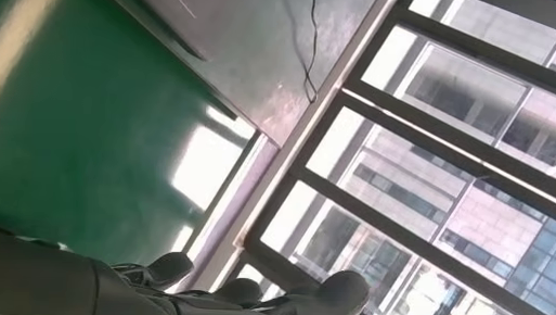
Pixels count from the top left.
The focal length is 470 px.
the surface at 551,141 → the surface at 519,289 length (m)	0.96
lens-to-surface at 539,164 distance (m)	3.06
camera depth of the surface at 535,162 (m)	3.07
